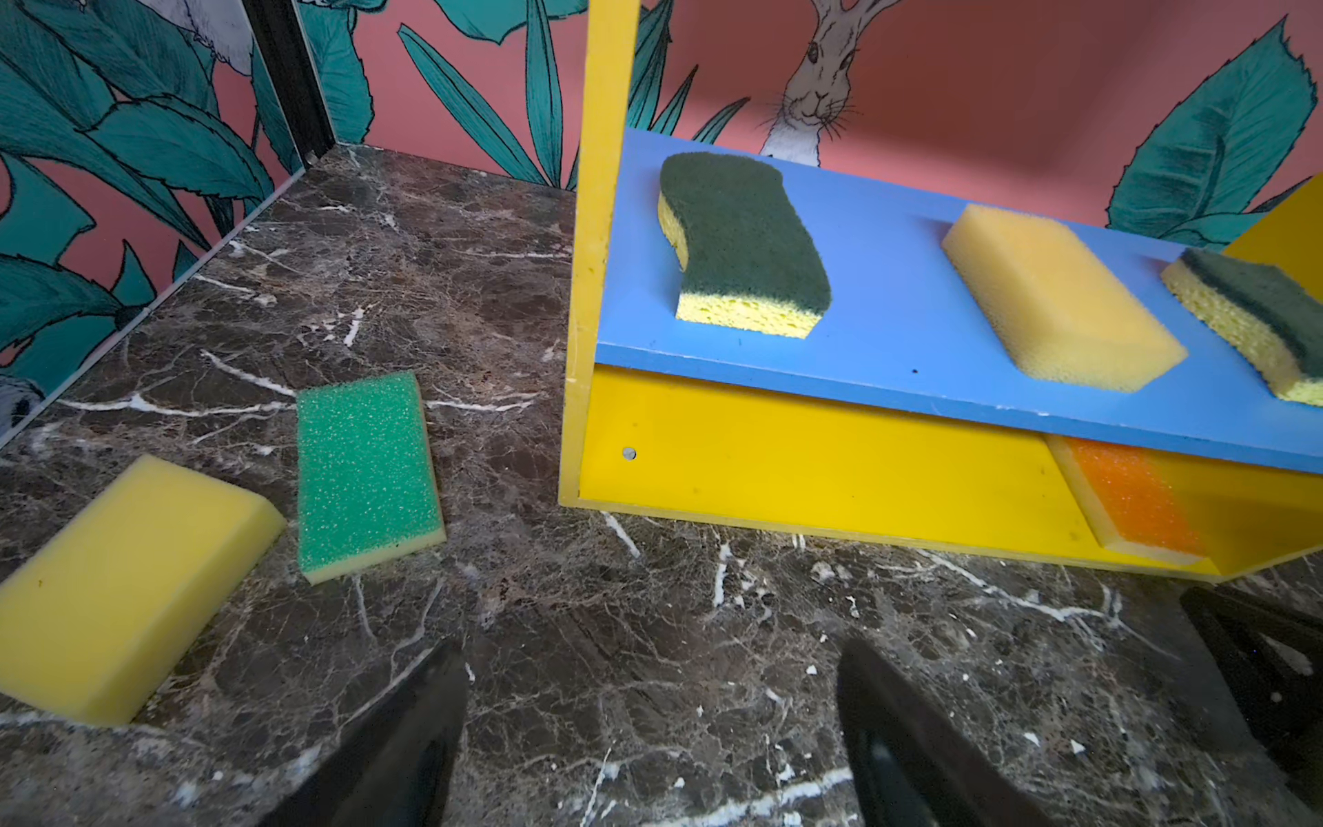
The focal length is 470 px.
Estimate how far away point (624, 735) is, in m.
0.237
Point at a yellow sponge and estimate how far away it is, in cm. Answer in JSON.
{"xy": [1077, 331], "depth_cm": 21.4}
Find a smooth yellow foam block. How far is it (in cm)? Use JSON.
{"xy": [112, 598], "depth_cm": 20.8}
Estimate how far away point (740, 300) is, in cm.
20.1
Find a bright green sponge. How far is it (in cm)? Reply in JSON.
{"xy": [369, 506], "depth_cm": 26.3}
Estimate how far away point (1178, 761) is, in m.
0.278
